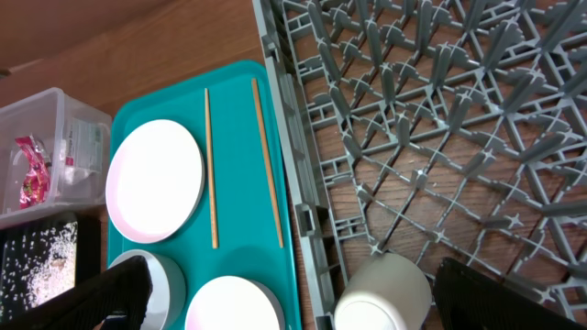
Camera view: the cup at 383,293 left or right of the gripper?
Right

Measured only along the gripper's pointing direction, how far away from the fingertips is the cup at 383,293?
Approximately 3.6 inches

